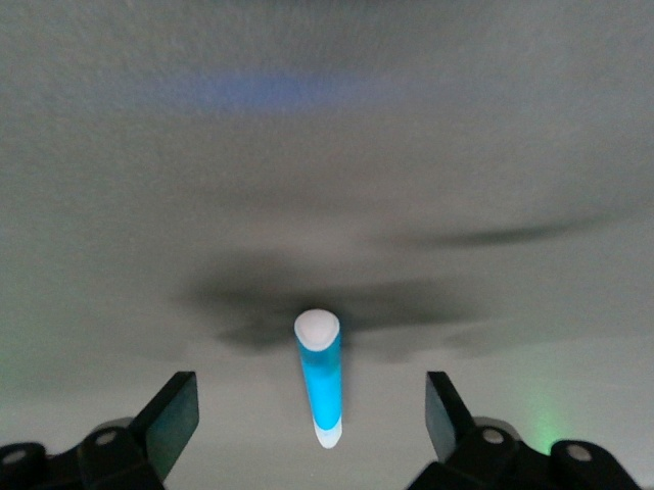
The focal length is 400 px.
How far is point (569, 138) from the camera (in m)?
0.080
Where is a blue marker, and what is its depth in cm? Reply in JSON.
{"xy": [317, 326], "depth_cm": 13.3}
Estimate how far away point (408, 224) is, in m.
0.100
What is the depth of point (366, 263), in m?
0.112
